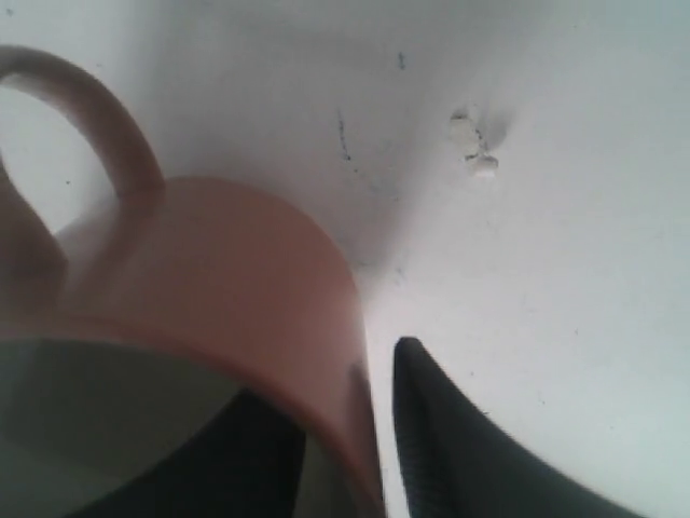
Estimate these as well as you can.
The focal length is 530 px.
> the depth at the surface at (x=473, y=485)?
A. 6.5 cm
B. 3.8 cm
A
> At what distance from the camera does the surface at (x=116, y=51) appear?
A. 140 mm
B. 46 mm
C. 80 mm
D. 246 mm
A
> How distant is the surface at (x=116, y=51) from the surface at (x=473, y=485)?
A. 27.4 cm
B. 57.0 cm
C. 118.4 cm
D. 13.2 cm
D
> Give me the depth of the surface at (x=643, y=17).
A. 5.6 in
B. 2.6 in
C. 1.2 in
A
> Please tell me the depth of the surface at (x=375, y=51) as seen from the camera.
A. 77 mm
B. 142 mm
B
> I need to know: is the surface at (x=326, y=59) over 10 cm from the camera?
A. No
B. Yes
B
